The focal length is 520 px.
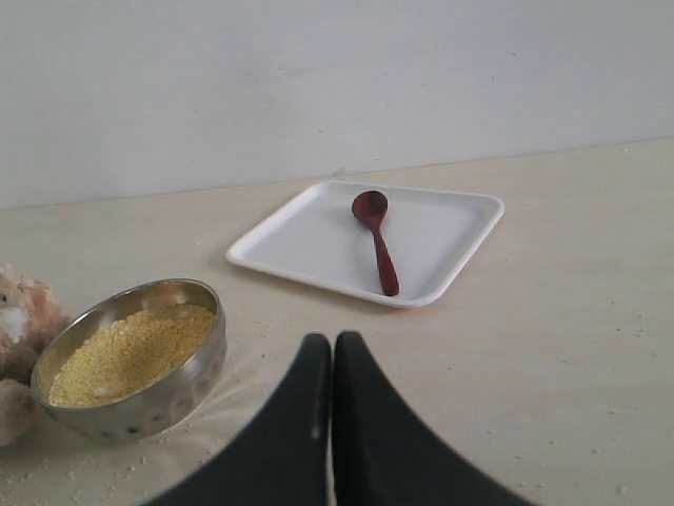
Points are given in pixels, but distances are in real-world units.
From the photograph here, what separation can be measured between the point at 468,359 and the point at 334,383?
0.310 metres

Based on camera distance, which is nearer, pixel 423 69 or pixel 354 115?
pixel 423 69

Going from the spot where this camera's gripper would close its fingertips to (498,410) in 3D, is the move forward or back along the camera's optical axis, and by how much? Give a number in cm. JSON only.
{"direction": "forward", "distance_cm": 22.1}

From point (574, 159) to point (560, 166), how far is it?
0.066 ft

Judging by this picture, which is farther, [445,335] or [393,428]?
[445,335]

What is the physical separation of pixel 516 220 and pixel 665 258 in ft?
0.439

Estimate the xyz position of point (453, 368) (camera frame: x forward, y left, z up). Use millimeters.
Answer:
(379, -86, -100)

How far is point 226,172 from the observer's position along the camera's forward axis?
0.758 m

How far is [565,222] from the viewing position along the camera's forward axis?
1.657 ft

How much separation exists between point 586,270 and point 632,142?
0.859ft

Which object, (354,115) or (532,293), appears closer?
(532,293)

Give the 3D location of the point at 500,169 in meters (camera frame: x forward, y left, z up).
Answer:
(0.630, -0.201, 0.075)

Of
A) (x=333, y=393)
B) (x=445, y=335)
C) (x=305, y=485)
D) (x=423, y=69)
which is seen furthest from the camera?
(x=423, y=69)

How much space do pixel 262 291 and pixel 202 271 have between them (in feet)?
0.317

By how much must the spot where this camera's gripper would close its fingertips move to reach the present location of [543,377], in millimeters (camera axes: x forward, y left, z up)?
(235, -143, -68)

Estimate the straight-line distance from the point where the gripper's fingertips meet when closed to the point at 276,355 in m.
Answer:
0.322

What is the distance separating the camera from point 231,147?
734 mm

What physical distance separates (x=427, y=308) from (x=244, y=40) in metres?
0.410

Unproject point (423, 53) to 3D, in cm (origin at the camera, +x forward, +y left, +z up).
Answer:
(60.9, -10.4, 20.8)

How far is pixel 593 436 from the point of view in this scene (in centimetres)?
31.1

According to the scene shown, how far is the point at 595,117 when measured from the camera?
609 mm

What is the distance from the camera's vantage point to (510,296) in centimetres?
43.2

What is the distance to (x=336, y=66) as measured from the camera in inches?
25.19

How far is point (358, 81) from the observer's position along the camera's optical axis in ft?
2.116

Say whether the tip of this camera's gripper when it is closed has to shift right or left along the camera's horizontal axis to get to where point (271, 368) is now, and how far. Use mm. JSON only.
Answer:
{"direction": "left", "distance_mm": 51}

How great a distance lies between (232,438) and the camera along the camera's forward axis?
369 millimetres

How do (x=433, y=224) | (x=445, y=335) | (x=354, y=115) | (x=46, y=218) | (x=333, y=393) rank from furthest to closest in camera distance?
(x=46, y=218) → (x=354, y=115) → (x=433, y=224) → (x=445, y=335) → (x=333, y=393)
